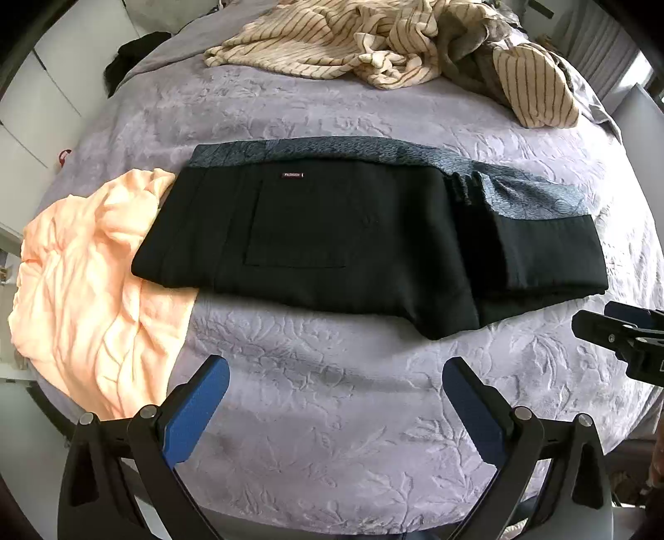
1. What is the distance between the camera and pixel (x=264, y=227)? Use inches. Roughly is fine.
About 10 in.
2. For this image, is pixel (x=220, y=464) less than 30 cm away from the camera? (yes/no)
yes
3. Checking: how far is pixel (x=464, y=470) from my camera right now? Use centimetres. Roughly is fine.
Approximately 19 cm.
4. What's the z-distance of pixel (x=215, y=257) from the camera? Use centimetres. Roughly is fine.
Close to 23 cm.
